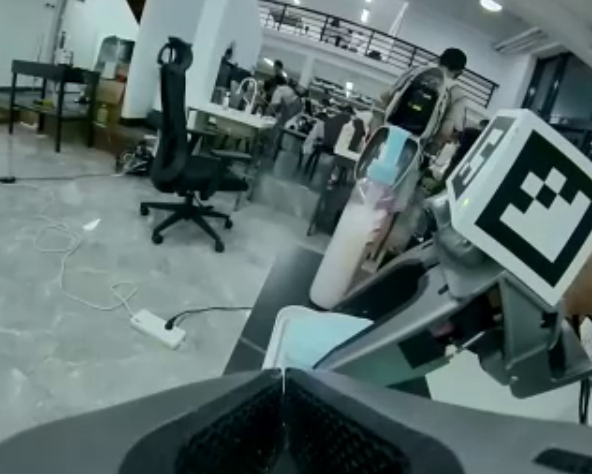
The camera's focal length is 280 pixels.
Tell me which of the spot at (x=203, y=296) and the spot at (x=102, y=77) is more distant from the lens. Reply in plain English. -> As for the spot at (x=203, y=296) and the spot at (x=102, y=77), the farther away is the spot at (x=102, y=77).
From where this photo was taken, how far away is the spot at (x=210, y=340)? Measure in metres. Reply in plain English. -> The distance between the lens and the spot at (x=210, y=340) is 1.1 m.
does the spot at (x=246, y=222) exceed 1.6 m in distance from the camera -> yes
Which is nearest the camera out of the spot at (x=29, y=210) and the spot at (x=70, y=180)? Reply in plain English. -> When the spot at (x=29, y=210) and the spot at (x=70, y=180) are compared by distance to the camera, the closer is the spot at (x=29, y=210).
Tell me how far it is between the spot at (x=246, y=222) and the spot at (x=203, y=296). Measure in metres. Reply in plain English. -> The segment joining the spot at (x=246, y=222) and the spot at (x=203, y=296) has a length of 1.0 m.
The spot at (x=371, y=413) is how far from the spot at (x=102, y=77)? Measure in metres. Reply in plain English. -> The real-world distance between the spot at (x=102, y=77) and the spot at (x=371, y=413) is approximately 3.7 m.
